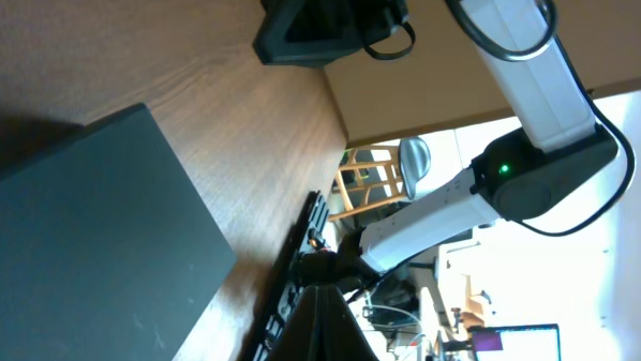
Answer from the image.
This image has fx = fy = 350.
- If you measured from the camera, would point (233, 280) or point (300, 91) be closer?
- Point (233, 280)
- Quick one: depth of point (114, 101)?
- ~0.363 m
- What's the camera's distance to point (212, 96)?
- ~0.509 m
